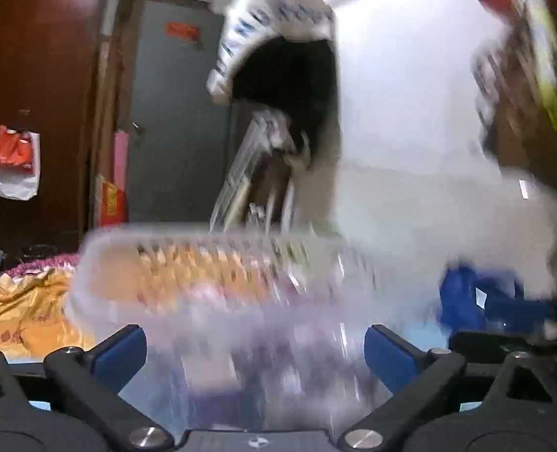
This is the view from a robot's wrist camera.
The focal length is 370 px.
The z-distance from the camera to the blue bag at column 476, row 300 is seventy-two centimetres.
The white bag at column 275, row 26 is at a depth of one hundred twenty-five centimetres.
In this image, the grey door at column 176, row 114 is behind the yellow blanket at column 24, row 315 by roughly one hundred seventy-three centimetres.
